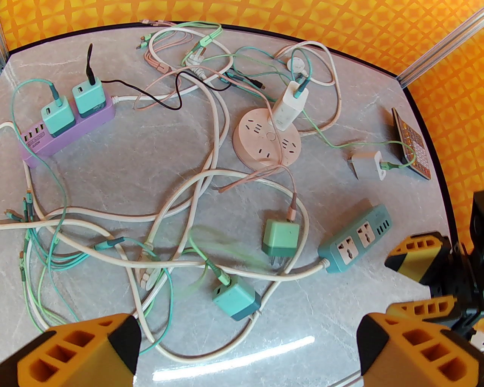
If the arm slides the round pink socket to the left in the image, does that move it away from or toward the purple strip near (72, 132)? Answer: toward
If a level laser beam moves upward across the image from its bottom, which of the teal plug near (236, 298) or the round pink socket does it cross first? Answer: the teal plug
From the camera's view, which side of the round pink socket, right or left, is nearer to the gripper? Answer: left
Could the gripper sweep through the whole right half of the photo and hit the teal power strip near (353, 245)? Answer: yes
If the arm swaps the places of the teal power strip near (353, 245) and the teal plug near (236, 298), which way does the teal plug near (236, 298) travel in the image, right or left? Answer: right
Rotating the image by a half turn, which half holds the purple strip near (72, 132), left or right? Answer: right
